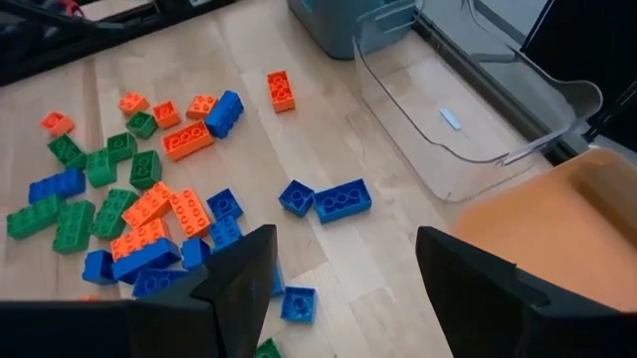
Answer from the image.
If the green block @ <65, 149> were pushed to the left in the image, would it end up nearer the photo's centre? no
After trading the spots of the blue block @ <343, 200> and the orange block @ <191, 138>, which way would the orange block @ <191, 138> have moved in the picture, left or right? right
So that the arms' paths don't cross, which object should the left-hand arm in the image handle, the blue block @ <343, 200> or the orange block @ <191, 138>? the orange block
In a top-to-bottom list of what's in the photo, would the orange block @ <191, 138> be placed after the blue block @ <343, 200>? no
